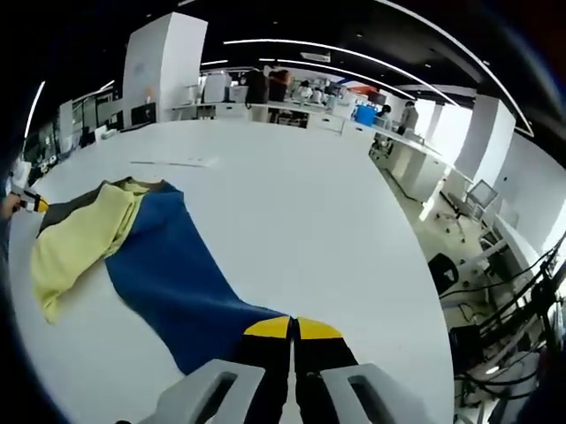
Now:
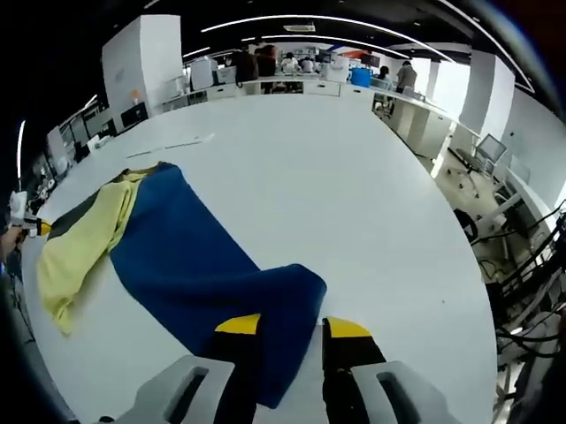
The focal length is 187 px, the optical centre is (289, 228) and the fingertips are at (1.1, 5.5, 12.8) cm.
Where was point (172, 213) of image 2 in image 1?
[169, 236]
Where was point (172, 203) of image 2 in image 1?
[170, 227]
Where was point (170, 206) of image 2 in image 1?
[168, 228]
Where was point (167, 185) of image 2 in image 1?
[168, 208]
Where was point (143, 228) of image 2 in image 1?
[141, 243]
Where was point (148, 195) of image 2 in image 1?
[148, 213]
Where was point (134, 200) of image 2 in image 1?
[135, 215]
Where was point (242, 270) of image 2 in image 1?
[225, 299]
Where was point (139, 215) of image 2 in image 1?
[138, 231]
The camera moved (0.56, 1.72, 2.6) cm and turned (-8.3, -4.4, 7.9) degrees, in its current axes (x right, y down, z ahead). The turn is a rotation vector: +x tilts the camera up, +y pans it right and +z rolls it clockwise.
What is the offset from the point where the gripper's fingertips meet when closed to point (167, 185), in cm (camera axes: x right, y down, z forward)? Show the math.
Match in image 1: (168, 208)
Lens distortion: too large to triangulate
Estimated depth ≈ 21.1 cm
Right of the camera ≈ -16.6 cm
Down from the camera ≈ -5.8 cm
Offset = (right, down, depth) - fingertips = (-16.6, -5.8, 21.1) - (1.1, 5.5, 12.8) = (-17.7, -11.3, 8.3) cm
Between the fingers? no
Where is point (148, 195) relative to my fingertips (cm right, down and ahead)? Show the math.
Match in image 1: (148, 213)
Lens distortion: too large to triangulate
Estimated depth ≈ 19.6 cm
Right of the camera ≈ -19.0 cm
Down from the camera ≈ -4.4 cm
Offset = (right, down, depth) - fingertips = (-19.0, -4.4, 19.6) - (1.1, 5.5, 12.8) = (-20.1, -9.9, 6.8) cm
Between the fingers? no
